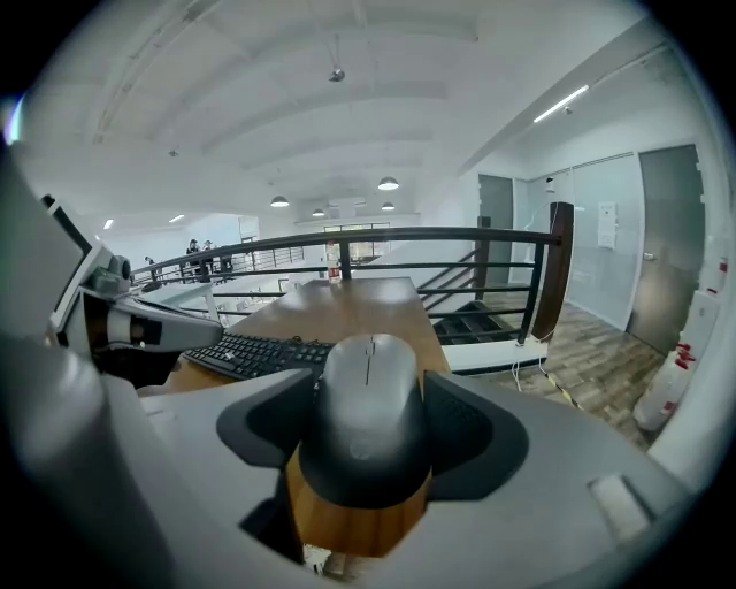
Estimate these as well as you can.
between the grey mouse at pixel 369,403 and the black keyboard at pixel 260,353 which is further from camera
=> The black keyboard.
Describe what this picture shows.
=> A gripper holds a grey and black computer mouse above a wooden table with a black keyboard on it, next to a dark railing in a bright white indoor space.
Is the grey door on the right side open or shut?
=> It is shut.
